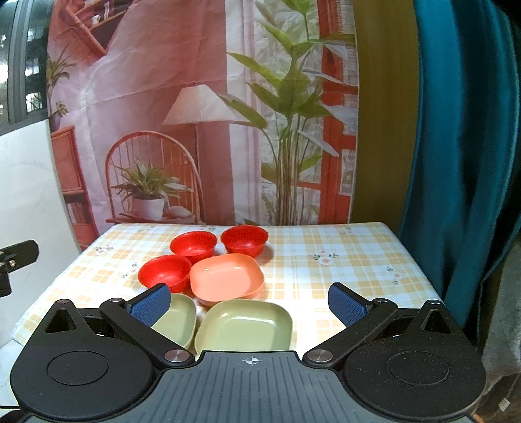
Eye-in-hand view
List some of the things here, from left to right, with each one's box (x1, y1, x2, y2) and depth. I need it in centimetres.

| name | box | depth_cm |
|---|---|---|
| red bowl | [137, 254, 191, 293] | 53.3 |
| light green bowl | [152, 293, 196, 348] | 41.3 |
| red bowl | [170, 231, 218, 264] | 63.1 |
| orange bowl | [190, 253, 264, 307] | 52.5 |
| light green bowl | [194, 299, 292, 354] | 40.8 |
| red bowl | [220, 225, 269, 258] | 64.6 |

